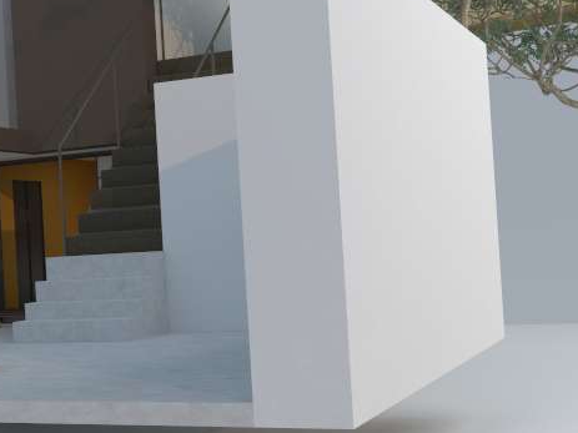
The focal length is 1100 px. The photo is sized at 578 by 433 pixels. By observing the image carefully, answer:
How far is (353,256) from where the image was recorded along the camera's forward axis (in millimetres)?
5226

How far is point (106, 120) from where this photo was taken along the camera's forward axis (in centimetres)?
1245

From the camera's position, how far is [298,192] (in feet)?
16.9

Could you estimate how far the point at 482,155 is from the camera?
8.59 meters

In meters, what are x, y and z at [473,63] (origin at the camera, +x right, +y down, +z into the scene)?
(1.38, -1.16, 8.49)

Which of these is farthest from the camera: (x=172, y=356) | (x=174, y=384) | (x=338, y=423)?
(x=172, y=356)

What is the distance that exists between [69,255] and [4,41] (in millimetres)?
5151

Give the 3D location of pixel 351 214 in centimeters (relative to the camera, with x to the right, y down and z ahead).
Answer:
(29, -1, 523)

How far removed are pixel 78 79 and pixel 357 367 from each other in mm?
8224

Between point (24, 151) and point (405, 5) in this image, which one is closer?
point (405, 5)

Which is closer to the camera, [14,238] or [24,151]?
[24,151]

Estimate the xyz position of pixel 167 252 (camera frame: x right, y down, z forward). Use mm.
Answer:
(-1085, 325, 9826)

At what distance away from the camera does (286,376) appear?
5161 millimetres

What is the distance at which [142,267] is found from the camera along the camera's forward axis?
9.73m

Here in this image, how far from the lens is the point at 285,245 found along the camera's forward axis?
5.17m

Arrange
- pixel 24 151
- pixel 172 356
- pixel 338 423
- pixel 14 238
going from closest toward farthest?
pixel 338 423
pixel 172 356
pixel 24 151
pixel 14 238

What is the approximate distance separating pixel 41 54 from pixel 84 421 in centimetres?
801

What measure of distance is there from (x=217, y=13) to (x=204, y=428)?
6864 mm

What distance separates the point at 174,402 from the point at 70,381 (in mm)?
1310

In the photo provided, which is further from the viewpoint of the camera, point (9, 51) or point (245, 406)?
point (9, 51)

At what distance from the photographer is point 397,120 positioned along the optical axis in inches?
243

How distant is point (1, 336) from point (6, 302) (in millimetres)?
3824

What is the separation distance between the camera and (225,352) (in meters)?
7.73
